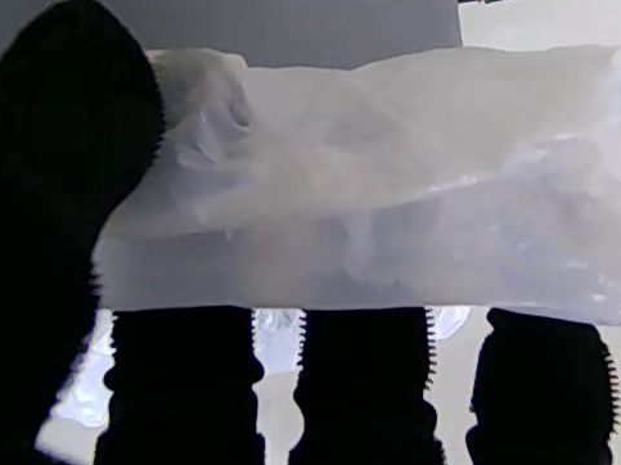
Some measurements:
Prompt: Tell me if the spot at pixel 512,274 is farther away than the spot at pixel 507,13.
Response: No

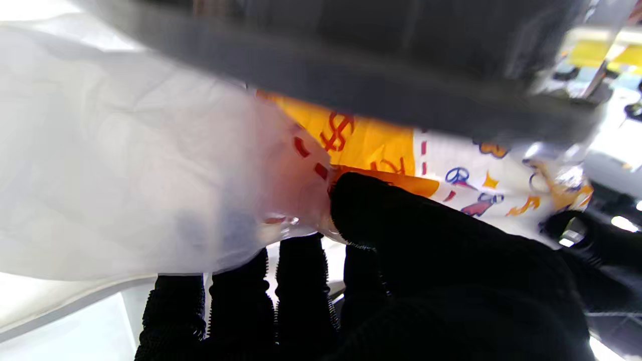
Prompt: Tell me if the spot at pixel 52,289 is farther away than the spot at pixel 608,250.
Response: Yes

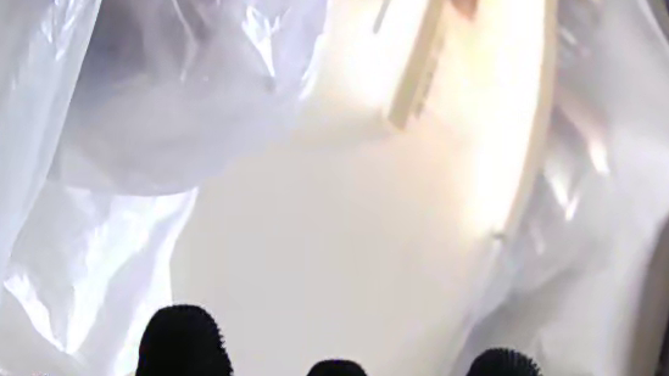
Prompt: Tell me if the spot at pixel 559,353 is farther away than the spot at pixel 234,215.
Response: Yes

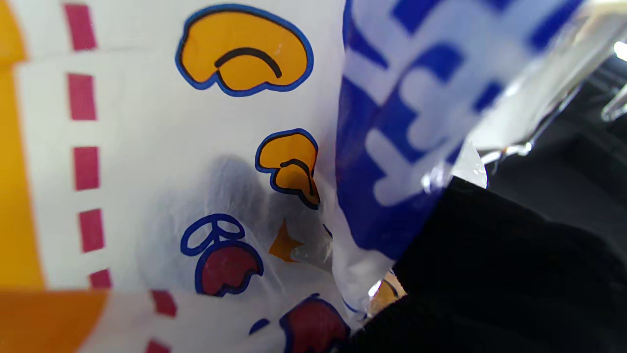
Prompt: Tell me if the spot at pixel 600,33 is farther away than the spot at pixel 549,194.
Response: No

